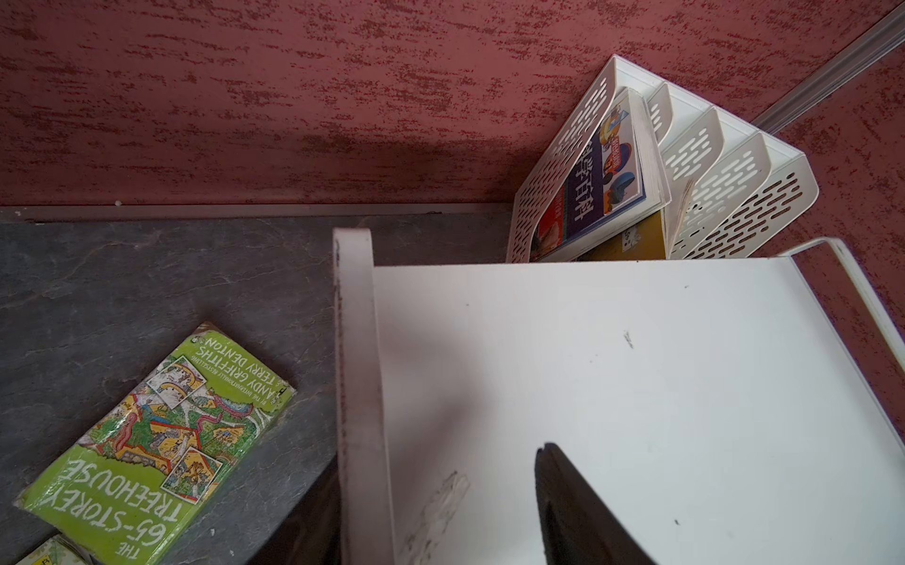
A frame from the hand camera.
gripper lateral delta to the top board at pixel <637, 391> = 81 mm right.
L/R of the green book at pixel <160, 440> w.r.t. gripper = Left.
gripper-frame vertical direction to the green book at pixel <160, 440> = Down.
